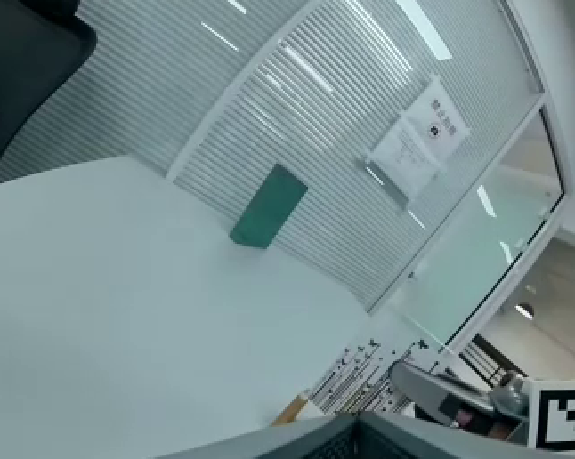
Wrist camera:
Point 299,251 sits 1.136 m from the camera.
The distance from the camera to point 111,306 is 0.305 m.
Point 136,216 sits 0.563 m from the camera.
